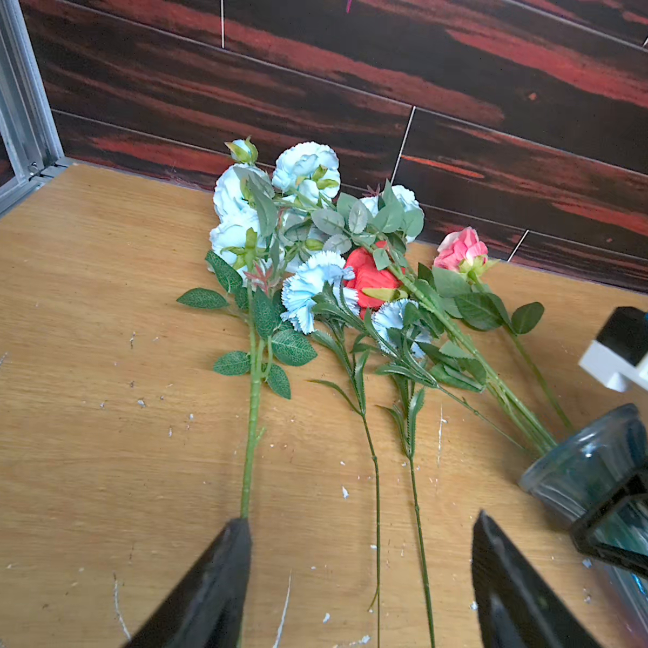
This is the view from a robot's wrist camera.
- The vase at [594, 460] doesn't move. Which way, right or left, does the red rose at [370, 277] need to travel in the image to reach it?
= right
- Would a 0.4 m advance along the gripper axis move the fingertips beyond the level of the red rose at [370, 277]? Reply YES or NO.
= YES
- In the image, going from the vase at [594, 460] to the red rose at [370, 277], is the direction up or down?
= up
